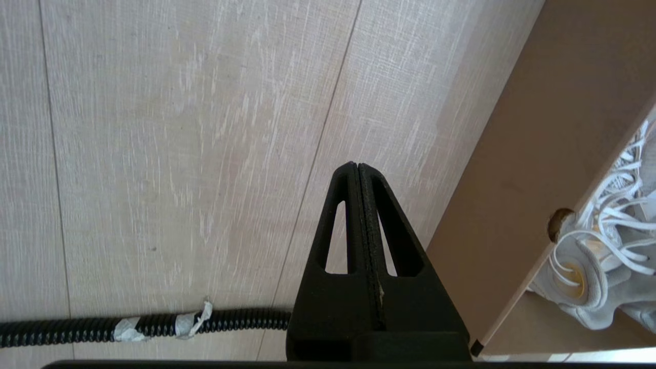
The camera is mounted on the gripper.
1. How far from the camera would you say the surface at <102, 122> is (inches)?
9.7 in
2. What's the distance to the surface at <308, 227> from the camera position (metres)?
0.338 m
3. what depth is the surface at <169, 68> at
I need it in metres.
0.237 m
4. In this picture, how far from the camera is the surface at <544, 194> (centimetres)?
24.7 cm
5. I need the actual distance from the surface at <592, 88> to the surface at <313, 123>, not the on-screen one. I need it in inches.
7.8 in
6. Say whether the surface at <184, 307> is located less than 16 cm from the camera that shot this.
nope
